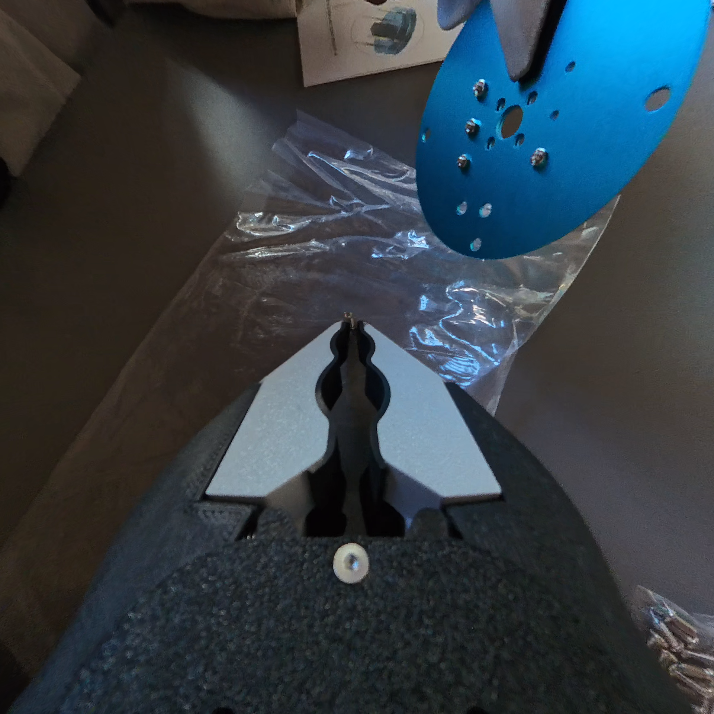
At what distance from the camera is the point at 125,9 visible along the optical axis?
21.5cm

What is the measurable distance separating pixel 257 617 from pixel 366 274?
5.62 inches

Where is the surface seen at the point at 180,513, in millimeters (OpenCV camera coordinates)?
(-36, 32, 61)

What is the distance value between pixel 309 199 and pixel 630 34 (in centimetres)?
13.7

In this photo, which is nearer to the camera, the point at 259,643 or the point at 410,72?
the point at 259,643

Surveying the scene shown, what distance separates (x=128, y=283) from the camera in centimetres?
17.0

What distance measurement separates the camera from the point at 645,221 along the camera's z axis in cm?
15.2

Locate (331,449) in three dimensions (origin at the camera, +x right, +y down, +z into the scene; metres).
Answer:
(-0.006, 0.023, 0.074)

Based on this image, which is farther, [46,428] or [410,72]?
[410,72]

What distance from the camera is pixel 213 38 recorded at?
7.98 inches

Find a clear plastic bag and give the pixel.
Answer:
(347, 254)

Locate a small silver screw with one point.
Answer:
(349, 318)

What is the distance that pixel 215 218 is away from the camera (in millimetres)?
174

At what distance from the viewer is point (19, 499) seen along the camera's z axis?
0.149 metres

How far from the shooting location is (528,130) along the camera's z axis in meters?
0.089

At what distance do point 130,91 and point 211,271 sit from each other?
0.150 m

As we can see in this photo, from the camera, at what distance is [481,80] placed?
97 millimetres

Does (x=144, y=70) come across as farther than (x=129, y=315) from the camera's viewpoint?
Yes

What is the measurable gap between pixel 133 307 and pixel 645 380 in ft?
0.853
